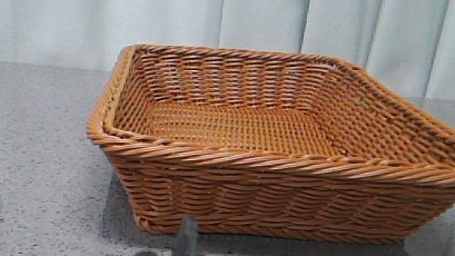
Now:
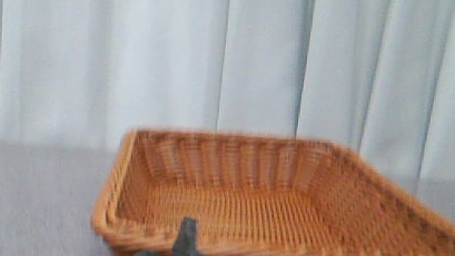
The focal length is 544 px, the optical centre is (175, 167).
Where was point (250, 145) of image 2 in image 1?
[253, 60]
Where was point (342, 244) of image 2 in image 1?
[345, 155]
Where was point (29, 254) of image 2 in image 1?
[26, 167]
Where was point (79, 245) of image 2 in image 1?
[77, 159]
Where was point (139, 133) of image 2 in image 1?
[137, 49]
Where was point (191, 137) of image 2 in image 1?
[192, 52]
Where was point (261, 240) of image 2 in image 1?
[263, 151]
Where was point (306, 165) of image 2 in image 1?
[310, 81]
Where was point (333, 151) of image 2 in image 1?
[339, 66]
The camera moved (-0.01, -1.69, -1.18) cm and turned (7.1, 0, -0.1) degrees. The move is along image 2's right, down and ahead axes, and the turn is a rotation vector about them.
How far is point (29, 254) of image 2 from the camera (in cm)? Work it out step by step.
In image 1: (26, 167)
Lens distortion: small
Corrected for the turn = (26, 167) rotated by (-7.1, 0, 0.1) degrees = (25, 234)
Parallax in y = 234 - 254 = -20 px
Pixels from centre = 234 - 167 = 67 px
Depth = (focal length × move down - pixels from centre × move ahead) / parallax = (544 × (-1.69) - 67 × (-1.18)) / (-20) = (-919.36 - (-79.06)) / (-20) = -840.3 / (-20) = 42.0 cm
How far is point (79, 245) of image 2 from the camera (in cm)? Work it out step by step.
In image 1: (77, 159)
Lens distortion: small
Corrected for the turn = (77, 159) rotated by (-7.1, 0, 0.1) degrees = (76, 226)
Parallax in y = 226 - 245 = -19 px
Pixels from centre = 226 - 167 = 59 px
Depth = (focal length × move down - pixels from centre × move ahead) / parallax = (544 × (-1.69) - 59 × (-1.18)) / (-19) = (-919.36 - (-69.62)) / (-19) = -849.74 / (-19) = 44.7 cm
